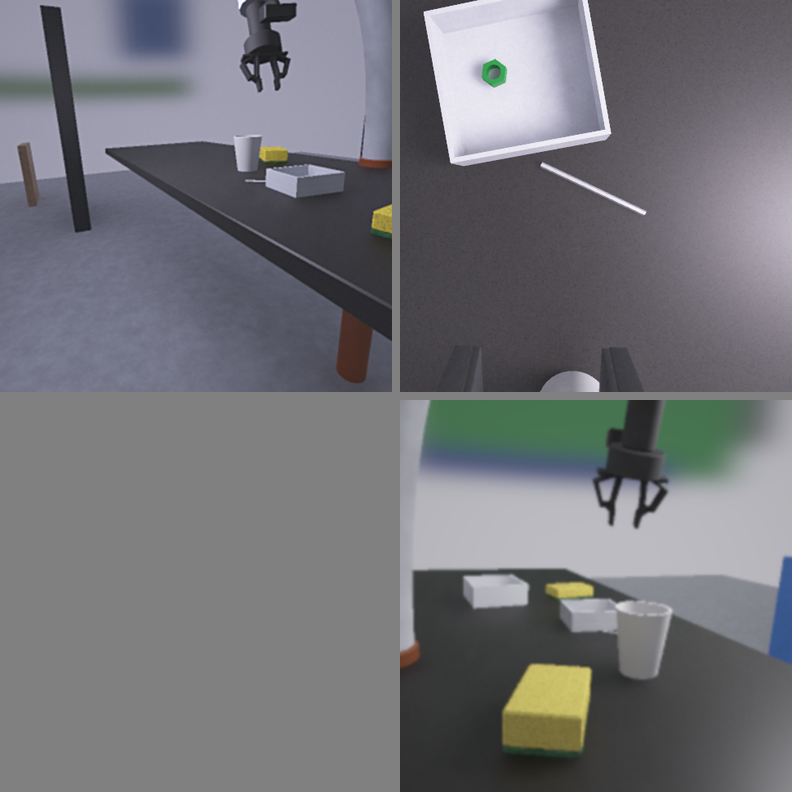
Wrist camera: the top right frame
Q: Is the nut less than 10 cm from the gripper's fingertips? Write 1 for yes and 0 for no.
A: 0
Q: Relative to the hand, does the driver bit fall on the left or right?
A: right
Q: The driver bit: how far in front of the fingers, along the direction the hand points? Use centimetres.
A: 19.6
